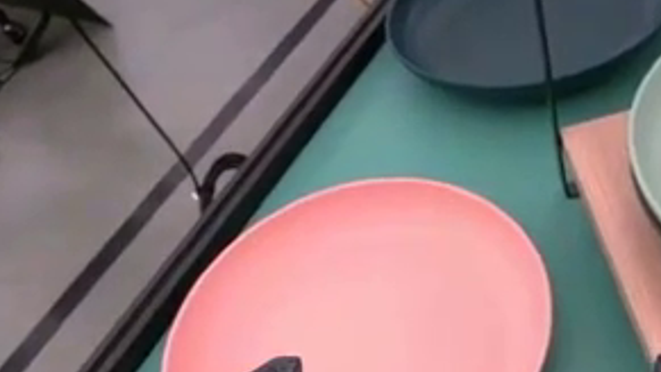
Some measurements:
> How far is the surface at (94, 139) away from the surface at (30, 148) in feet?
approximately 0.7 feet
> How far does the surface at (107, 180) lie from the point of view of this shot in feet?
approximately 6.8 feet
> What's the depth of the surface at (30, 148) in this frame in feet?
approximately 7.5 feet
> Is the surface at (248, 28) farther from the camera than the surface at (471, 128)? Answer yes or no.
yes
> Estimate the camera's range to the surface at (578, 41). Give it in feet.
approximately 1.6 feet
> what depth is the surface at (94, 139) at
Give it in feet.
approximately 7.3 feet
> How far is the surface at (323, 330) from me, looking through this camera in feet?
approximately 1.2 feet
